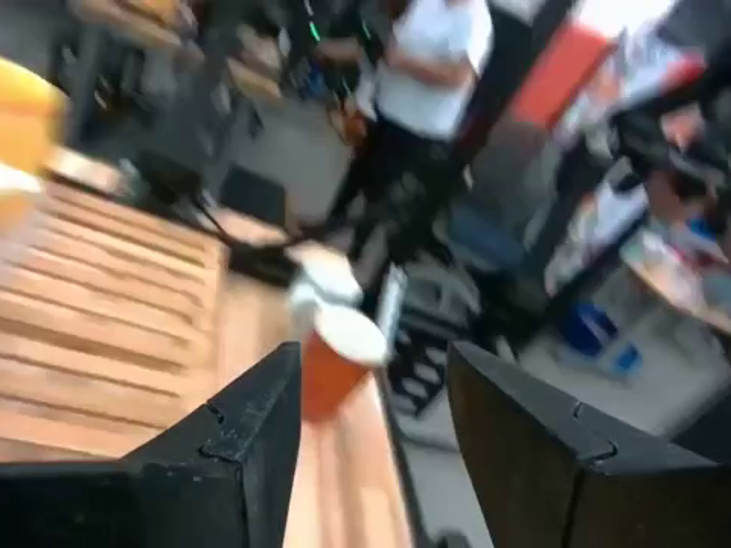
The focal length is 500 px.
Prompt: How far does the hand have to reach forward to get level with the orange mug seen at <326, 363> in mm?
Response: 387 millimetres.

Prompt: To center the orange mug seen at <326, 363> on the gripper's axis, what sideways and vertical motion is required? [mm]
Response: Left: 16 millimetres, down: 220 millimetres.

